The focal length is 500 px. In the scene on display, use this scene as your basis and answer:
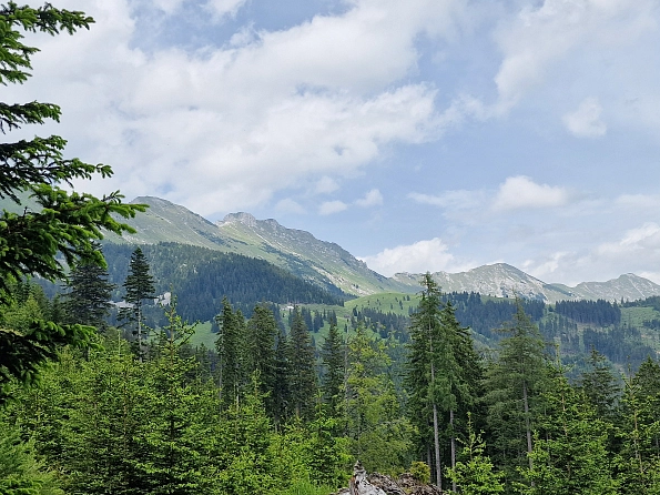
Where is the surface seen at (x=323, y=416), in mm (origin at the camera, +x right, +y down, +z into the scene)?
(-217, 6984, 20104)

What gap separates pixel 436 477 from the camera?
132ft

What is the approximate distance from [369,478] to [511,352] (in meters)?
32.8

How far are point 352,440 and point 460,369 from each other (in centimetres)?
1653

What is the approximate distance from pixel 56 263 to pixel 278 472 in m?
19.6

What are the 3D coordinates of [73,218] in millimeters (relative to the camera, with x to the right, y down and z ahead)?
(-1662, -179, 3355)

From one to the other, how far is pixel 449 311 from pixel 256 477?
25931 millimetres

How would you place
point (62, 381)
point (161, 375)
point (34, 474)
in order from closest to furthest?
point (34, 474)
point (161, 375)
point (62, 381)

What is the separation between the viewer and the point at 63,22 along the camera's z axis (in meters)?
4.33

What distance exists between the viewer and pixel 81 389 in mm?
19618

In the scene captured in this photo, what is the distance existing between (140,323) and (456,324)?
32063 mm

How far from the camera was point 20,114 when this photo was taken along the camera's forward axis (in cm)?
414

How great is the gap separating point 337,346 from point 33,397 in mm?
44942

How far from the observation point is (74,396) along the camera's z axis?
1935 cm

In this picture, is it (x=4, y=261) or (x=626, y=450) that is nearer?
(x=4, y=261)

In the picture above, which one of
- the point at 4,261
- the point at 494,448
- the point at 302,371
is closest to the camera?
the point at 4,261

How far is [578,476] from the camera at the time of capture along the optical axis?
610 inches

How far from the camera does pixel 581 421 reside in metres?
16.5

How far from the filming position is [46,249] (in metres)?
3.28

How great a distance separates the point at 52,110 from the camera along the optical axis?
13.9 ft

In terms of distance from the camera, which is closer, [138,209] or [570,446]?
[138,209]

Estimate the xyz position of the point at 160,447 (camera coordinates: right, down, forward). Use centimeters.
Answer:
(-464, 557, 1372)
